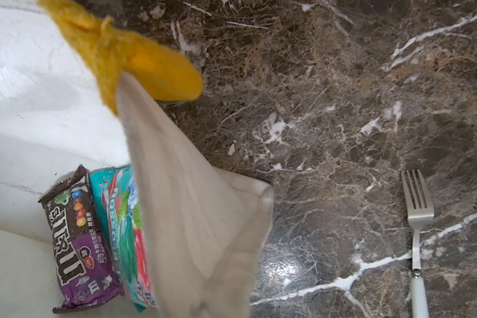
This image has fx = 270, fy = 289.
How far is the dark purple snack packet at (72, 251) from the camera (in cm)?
25.3
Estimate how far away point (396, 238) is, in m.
0.274
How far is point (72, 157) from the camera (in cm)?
28.2
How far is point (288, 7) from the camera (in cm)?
26.5
